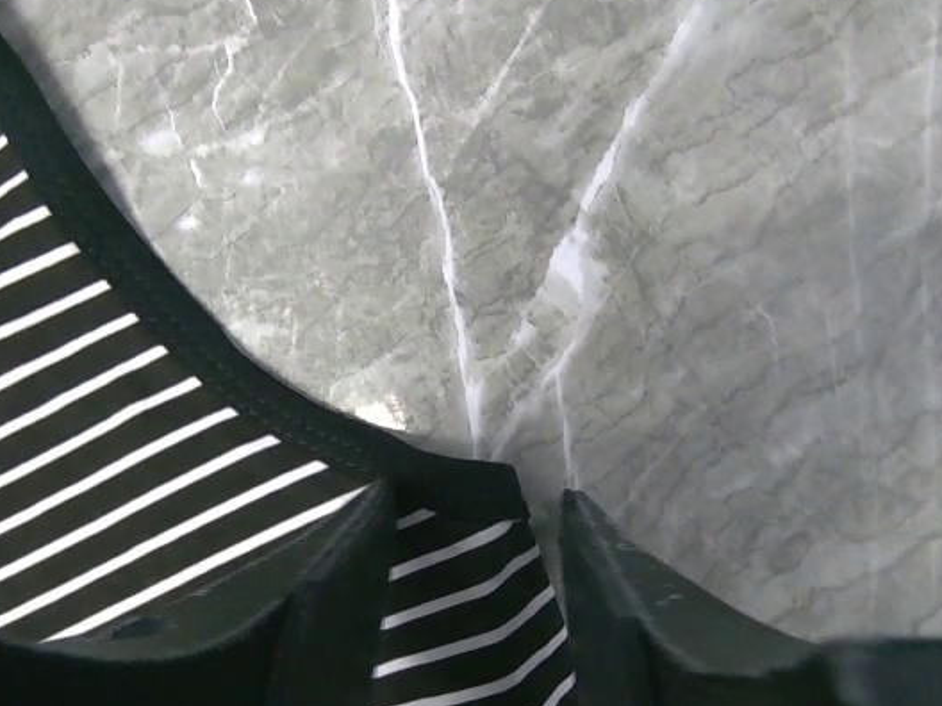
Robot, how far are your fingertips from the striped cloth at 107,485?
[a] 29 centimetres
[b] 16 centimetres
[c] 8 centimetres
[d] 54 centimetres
[c]

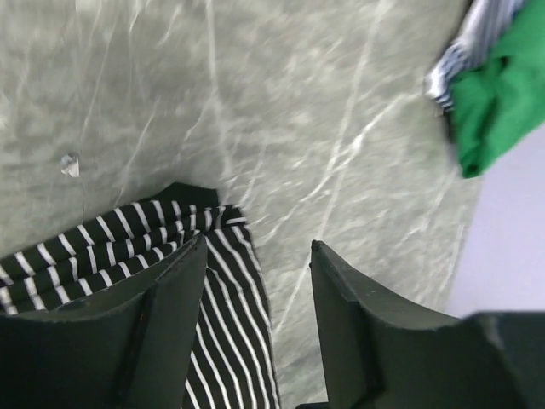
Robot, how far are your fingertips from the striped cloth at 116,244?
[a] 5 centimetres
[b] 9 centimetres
[b]

